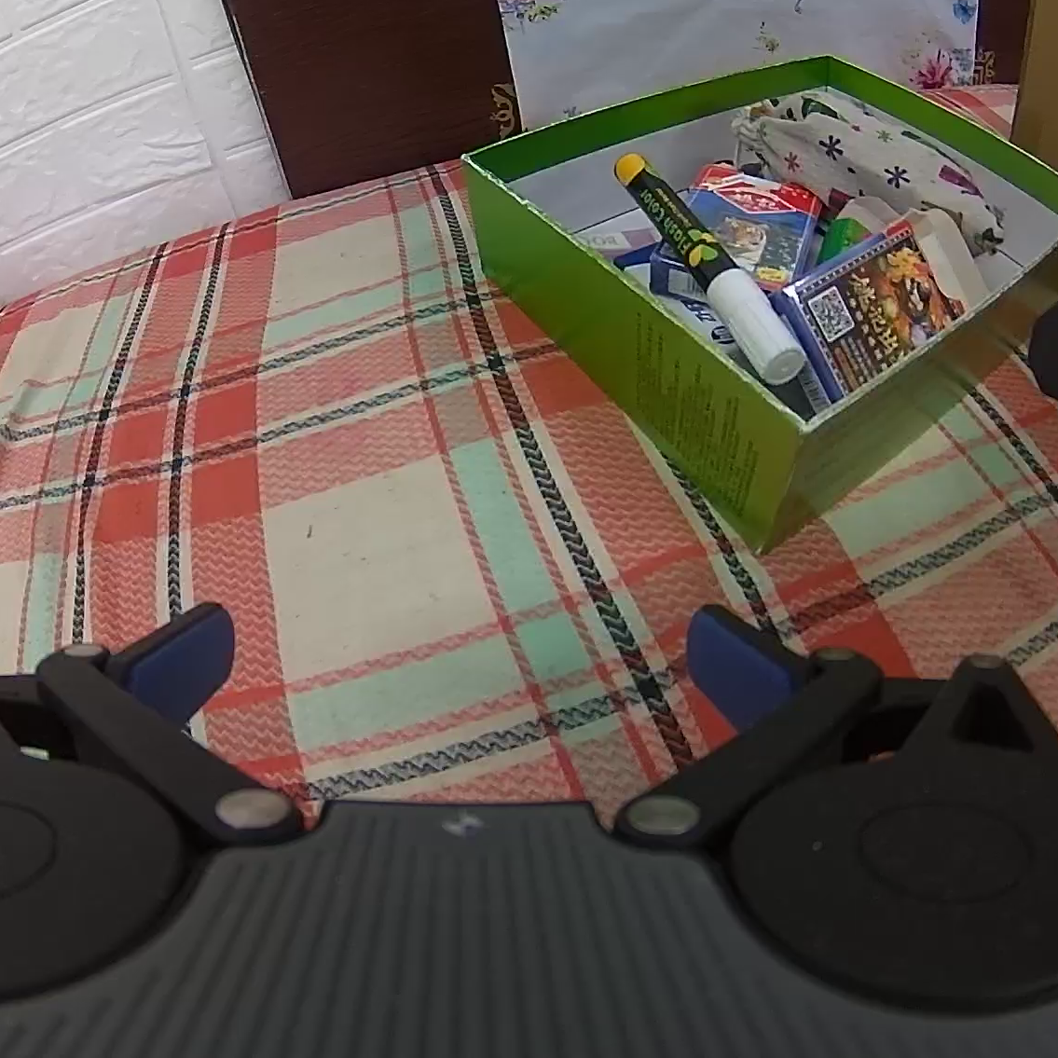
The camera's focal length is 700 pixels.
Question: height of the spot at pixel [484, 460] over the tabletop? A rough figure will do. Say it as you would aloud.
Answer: zero centimetres

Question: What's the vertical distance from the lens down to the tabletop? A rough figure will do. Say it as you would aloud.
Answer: twenty-one centimetres

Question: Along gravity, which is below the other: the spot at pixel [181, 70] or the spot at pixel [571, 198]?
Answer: the spot at pixel [571, 198]

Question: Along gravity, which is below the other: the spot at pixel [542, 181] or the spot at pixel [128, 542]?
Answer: the spot at pixel [128, 542]

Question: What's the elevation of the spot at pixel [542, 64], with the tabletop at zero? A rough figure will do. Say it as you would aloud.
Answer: five centimetres

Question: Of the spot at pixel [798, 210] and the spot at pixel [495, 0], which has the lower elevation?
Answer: the spot at pixel [798, 210]

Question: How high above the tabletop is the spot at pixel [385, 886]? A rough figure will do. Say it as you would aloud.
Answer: fifteen centimetres

